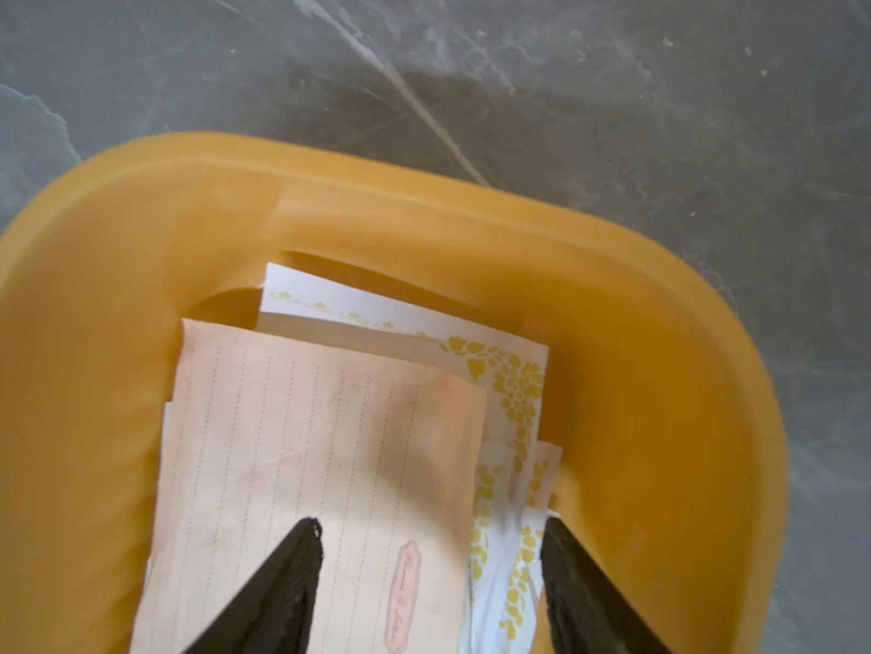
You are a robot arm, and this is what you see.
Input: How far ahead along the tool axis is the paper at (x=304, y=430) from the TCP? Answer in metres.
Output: 0.029 m.
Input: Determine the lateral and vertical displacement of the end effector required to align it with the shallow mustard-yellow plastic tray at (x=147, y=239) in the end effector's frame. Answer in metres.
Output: Left by 0.069 m, then up by 0.066 m.
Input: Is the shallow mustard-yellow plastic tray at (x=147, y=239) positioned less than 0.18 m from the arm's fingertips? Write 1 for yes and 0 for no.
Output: 1
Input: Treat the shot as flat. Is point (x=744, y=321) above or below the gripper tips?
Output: Above.
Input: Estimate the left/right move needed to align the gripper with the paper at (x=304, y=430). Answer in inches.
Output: Left by 1.5 in.
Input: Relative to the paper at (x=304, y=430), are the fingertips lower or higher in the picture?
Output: Lower.
